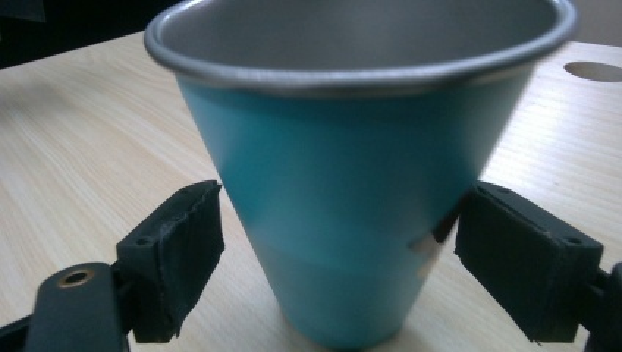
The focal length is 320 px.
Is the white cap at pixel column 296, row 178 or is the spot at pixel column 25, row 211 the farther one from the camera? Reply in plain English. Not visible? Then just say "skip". skip
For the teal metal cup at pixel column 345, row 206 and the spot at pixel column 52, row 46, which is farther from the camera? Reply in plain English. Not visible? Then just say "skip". Between the teal metal cup at pixel column 345, row 206 and the spot at pixel column 52, row 46, the more distant from the lens is the spot at pixel column 52, row 46.
